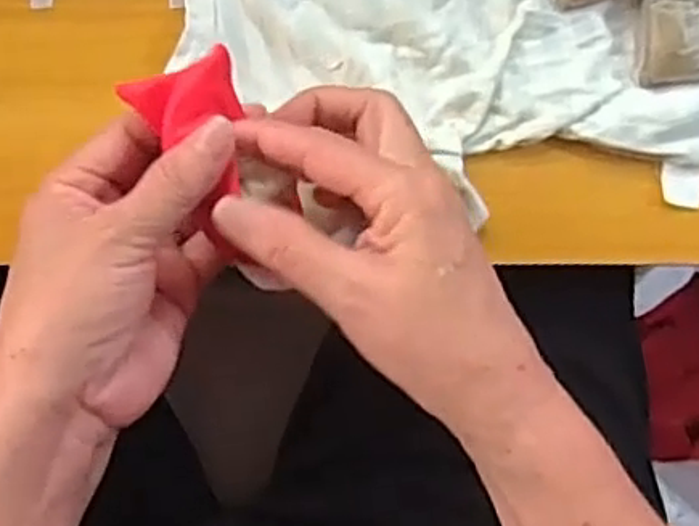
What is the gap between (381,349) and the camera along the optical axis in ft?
1.053

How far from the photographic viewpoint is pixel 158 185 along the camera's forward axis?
32.8 cm

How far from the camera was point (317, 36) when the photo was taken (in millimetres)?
409

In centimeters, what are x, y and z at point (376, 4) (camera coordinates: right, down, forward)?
(1.2, -11.6, 41.4)

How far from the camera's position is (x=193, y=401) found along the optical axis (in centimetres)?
55.9

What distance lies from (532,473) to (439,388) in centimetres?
4.4

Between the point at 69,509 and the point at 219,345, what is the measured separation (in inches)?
9.29

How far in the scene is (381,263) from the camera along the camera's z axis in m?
0.319

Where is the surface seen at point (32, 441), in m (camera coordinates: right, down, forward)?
(-0.106, 0.059, 0.310)

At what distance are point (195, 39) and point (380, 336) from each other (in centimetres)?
16.5

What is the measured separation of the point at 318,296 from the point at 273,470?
0.842 feet

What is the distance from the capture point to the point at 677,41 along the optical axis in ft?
1.408

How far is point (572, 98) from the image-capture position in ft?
1.404

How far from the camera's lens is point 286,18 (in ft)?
1.344

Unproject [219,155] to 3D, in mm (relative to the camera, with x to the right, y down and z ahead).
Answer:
(-48, -39, 336)

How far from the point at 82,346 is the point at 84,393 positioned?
0.061ft

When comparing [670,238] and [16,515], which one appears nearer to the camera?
[16,515]

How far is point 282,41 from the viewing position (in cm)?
41.0

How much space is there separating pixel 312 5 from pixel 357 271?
0.506 ft
